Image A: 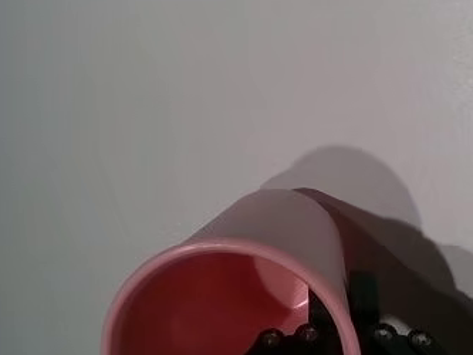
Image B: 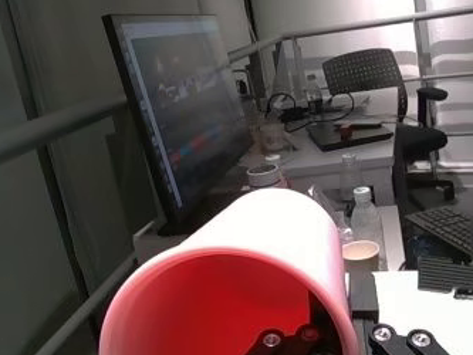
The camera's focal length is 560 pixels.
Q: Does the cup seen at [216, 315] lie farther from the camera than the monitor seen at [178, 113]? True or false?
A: False
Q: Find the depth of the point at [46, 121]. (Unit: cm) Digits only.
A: 98.5
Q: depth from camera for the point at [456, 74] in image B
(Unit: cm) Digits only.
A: 277.3
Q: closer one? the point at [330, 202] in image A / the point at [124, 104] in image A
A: point at [330, 202] in image A
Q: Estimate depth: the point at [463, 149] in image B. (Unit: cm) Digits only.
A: 291.5
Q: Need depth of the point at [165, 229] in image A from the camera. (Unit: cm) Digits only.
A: 28.4
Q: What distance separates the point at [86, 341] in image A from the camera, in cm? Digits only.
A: 33.3
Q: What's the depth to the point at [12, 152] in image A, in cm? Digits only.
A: 36.5
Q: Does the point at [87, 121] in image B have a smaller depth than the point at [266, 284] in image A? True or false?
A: False
